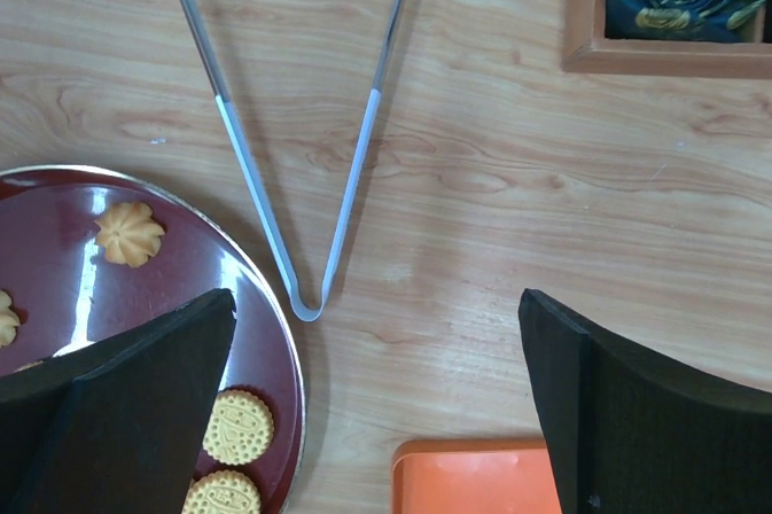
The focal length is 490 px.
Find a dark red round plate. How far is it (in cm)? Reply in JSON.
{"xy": [5, 232], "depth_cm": 32.2}
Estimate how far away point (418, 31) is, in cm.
31.3
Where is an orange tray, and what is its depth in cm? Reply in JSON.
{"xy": [472, 476], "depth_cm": 32.8}
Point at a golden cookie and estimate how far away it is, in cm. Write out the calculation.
Position in the image: (239, 434)
Opposite edges: (230, 463), (250, 394)
Size in the image = sqrt((250 - 230)^2 + (463 - 394)^2) = 72 px
Physical size: about 4.8 cm
Depth = focal length * physical size / size in the image = 490 * 4.8 / 72 = 32.7 cm
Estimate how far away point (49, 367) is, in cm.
8.6
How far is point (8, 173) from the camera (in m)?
0.297
